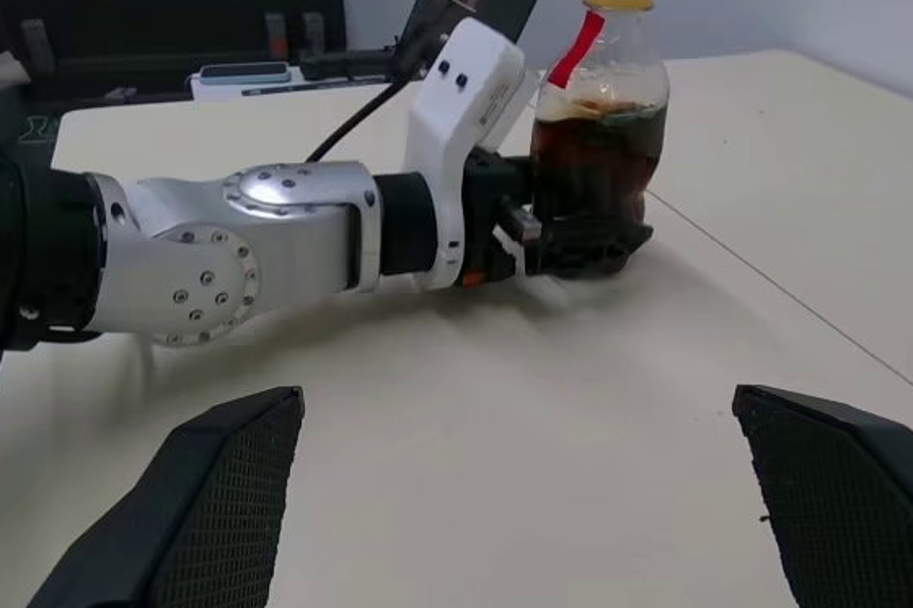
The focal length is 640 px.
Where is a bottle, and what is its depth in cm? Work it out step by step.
Pixel: (599, 129)
Opposite edges: (537, 112), (663, 127)
Span in the image = sqrt((663 - 537)**2 + (127 - 112)**2) = 127 px
Real span ~ 6.5 cm
Depth = focal length * real span / span in the image = 640 * 6.5 / 127 = 32.8 cm
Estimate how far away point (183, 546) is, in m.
0.062
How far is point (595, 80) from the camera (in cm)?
30.7
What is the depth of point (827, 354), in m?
0.329
